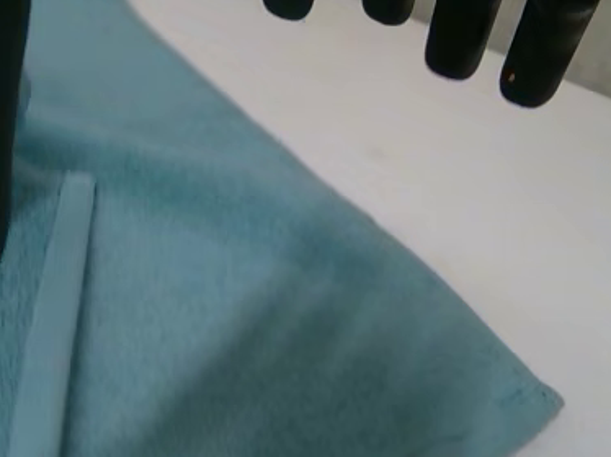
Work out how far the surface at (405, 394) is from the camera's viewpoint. The camera is 27.6 centimeters from the surface at (405, 394).
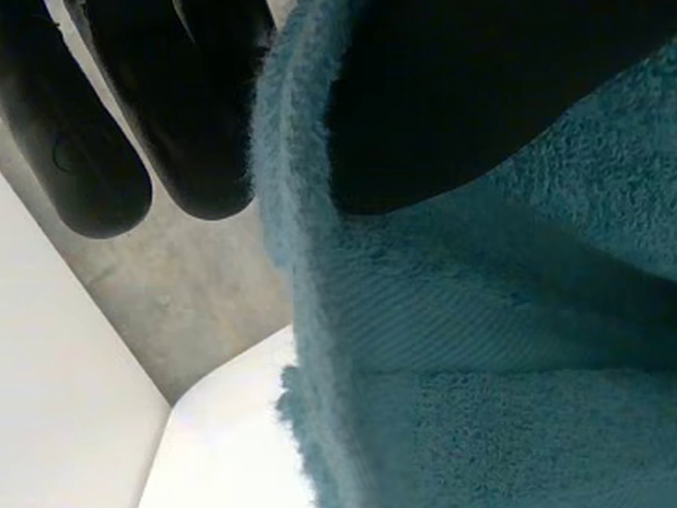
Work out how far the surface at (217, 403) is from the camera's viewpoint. The camera is 62.4 centimeters from the surface at (217, 403).
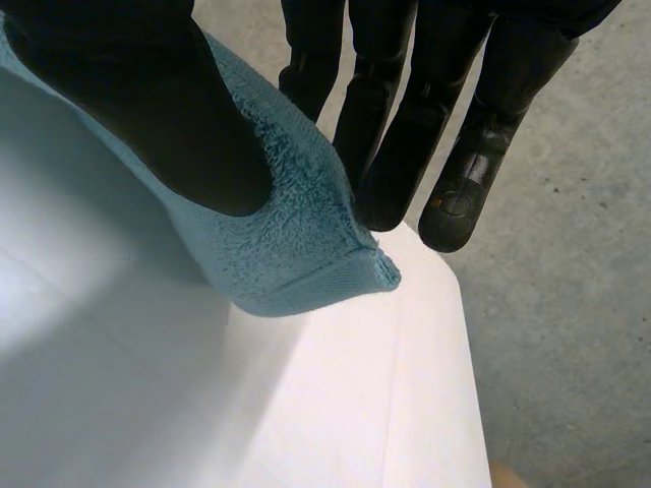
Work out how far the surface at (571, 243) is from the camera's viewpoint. The camera is 66.1 centimeters from the surface at (571, 243).
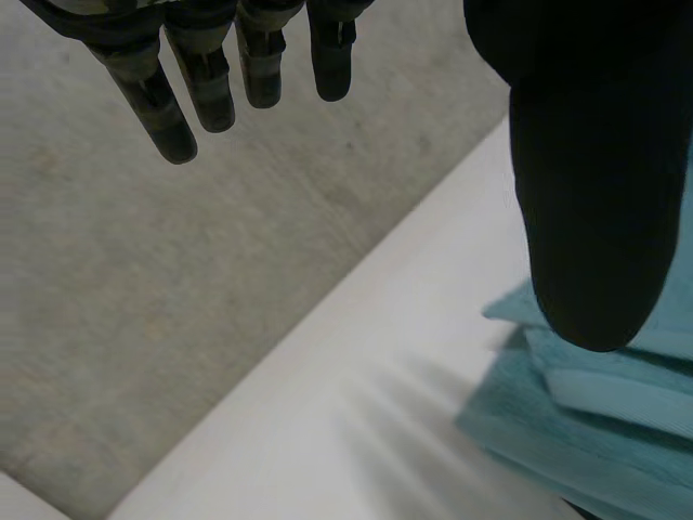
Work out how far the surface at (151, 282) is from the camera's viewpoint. The camera is 60.6 centimeters from the surface at (151, 282).
